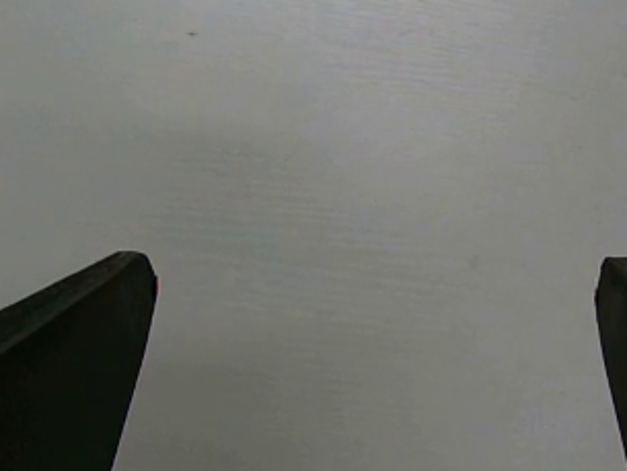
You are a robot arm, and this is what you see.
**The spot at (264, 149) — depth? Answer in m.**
0.379 m.

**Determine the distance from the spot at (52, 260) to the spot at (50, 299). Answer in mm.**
270 mm.

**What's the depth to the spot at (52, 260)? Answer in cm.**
38.2 cm.

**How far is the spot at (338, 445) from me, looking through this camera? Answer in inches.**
16.1 in.

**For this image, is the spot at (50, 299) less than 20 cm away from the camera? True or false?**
True.

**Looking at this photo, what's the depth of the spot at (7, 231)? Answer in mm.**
379 mm.

